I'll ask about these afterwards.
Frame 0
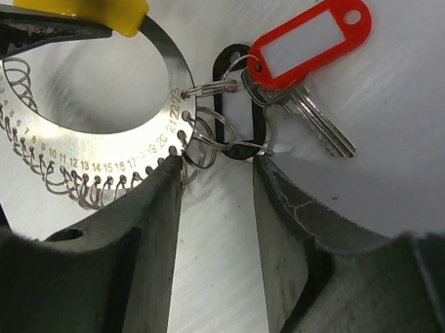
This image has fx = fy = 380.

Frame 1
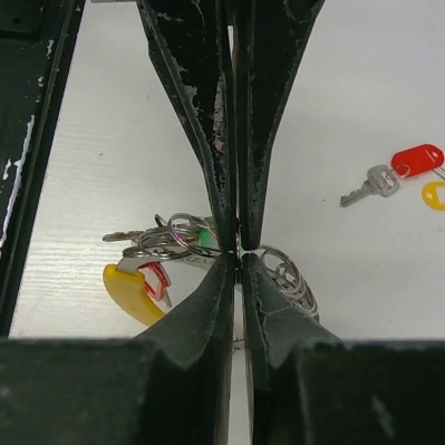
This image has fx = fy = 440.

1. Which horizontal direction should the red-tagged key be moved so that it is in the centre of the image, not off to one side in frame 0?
left
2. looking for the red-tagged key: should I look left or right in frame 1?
right
